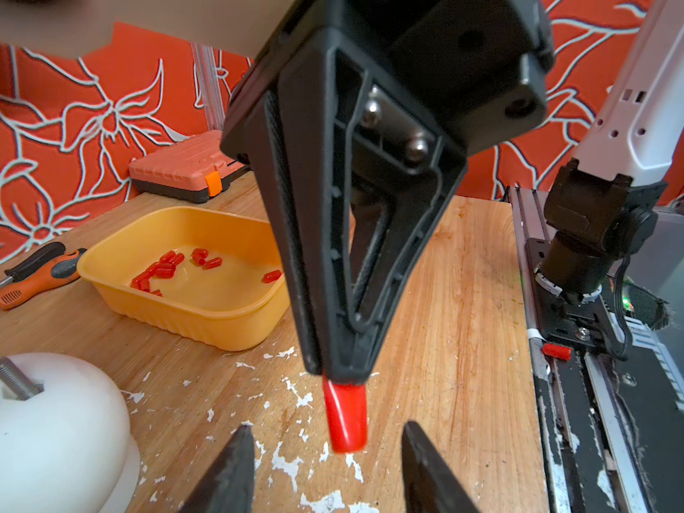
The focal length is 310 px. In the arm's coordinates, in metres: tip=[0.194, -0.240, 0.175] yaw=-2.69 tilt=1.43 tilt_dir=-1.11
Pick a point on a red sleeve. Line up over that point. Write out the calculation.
Red sleeve: pixel (347, 415)
Where the gripper would land: (324, 437)
Gap right in the image ≈ 0.007 m
Gap up in the image ≈ -0.002 m
Image right, in the arm's axes = (cos(yaw), sin(yaw)) = (cos(-2.69), sin(-2.69)) = (-0.900, -0.436)
Image up, in the arm's axes = (-sin(yaw), cos(yaw)) = (0.436, -0.900)
Move = gap right × image right + gap up × image up = 0.007 × (-0.900, -0.436) + (-0.002) × (0.436, -0.900) = (-0.007, -0.001) m
New position = tip + move = (0.194, -0.240) + (-0.007, -0.001) = (0.187, -0.241) m
Length of the move = √((-0.007)² + (-0.001)²) = 0.007 m
Lined up already (within 0.02 m)? 0.007 < 0.02, so yes
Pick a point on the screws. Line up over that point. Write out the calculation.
Screws: pixel (10, 376)
Where the gripper would land: (324, 437)
Gap right in the image ≈ -0.169 m
Gap up in the image ≈ 0.052 m
Image right, in the arm's axes = (cos(yaw), sin(yaw)) = (cos(-2.69), sin(-2.69)) = (-0.900, -0.436)
Image up, in the arm's axes = (-sin(yaw), cos(yaw)) = (0.436, -0.900)
Move = gap right × image right + gap up × image up = -0.169 × (-0.900, -0.436) + 0.052 × (0.436, -0.900) = (0.175, 0.027) m
New position = tip + move = (0.194, -0.240) + (0.175, 0.027) = (0.369, -0.213) m
Length of the move = √(0.175² + 0.027²) = 0.177 m
Lined up already (within 0.02 m)? 0.177 ≥ 0.02, so no
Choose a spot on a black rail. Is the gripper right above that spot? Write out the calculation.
Black rail: pixel (638, 449)
Where the gripper would land: (324, 437)
Gap right in the image ≈ 0.246 m
Gap up in the image ≈ 0.073 m (measured parallel to the ground, though from here the point appears below the landing spot)
Image right, in the arm's axes = (cos(yaw), sin(yaw)) = (cos(-2.69), sin(-2.69)) = (-0.900, -0.436)
Image up, in the arm's axes = (-sin(yaw), cos(yaw)) = (0.436, -0.900)
Move = gap right × image right + gap up × image up = 0.246 × (-0.900, -0.436) + 0.073 × (0.436, -0.900) = (-0.190, -0.173) m
New position = tip + move = (0.194, -0.240) + (-0.190, -0.173) = (0.004, -0.413) m
Length of the move = √((-0.190)² + (-0.173)²) = 0.257 m
Lined up (within 0.02 m)? 0.257 ≥ 0.02, so no
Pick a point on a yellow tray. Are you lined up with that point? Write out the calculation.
Yellow tray: pixel (185, 322)
Where the gripper would land: (324, 437)
Gap right in the image ≈ -0.146 m
Gap up in the image ≈ 0.174 m
Image right, in the arm's axes = (cos(yaw), sin(yaw)) = (cos(-2.69), sin(-2.69)) = (-0.900, -0.436)
Image up, in the arm's axes = (-sin(yaw), cos(yaw)) = (0.436, -0.900)
Move = gap right × image right + gap up × image up = -0.146 × (-0.900, -0.436) + 0.174 × (0.436, -0.900) = (0.207, -0.093) m
New position = tip + move = (0.194, -0.240) + (0.207, -0.093) = (0.401, -0.333) m
Length of the move = √(0.207² + (-0.093)²) = 0.227 m
Lined up (within 0.02 m)? 0.227 ≥ 0.02, so no
